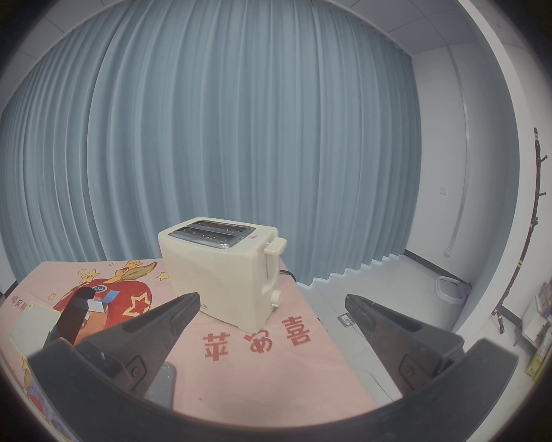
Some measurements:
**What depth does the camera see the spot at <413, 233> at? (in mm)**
1667

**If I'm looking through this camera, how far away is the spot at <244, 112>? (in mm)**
805

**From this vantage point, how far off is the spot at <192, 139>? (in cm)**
76.4

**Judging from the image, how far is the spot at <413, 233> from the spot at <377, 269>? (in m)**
0.801

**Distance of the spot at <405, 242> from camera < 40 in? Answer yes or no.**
No

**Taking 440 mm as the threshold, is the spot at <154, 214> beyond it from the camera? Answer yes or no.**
Yes

